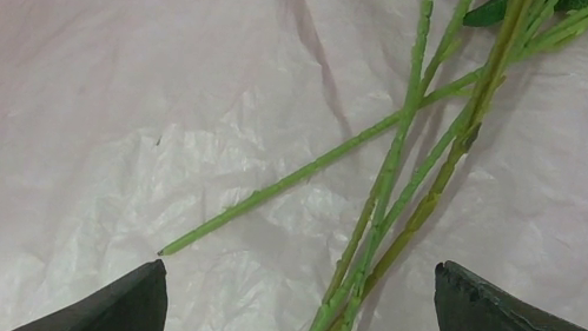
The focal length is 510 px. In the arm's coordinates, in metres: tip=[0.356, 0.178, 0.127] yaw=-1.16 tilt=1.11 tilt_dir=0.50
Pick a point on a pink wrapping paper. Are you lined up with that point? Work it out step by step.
Pink wrapping paper: pixel (149, 65)
Where the gripper would land if lowered vertically: (338, 294)
Offset right in the image: about -0.112 m
Offset up in the image: about 0.137 m
Image right, in the arm's axes = (cos(yaw), sin(yaw)) = (cos(-1.16), sin(-1.16)) = (0.399, -0.917)
Image up, in the arm's axes = (-sin(yaw), cos(yaw)) = (0.917, 0.399)
Move = offset right * image right + offset up * image up = -0.112 * (0.399, -0.917) + 0.137 * (0.917, 0.399) = (0.081, 0.157) m
New position = tip + move = (0.356, 0.178) + (0.081, 0.157) = (0.437, 0.335) m
Length of the move = sqrt(0.081^2 + 0.157^2) = 0.177 m
Lined up (within 0.02 m)? 0.177 >= 0.02, so no
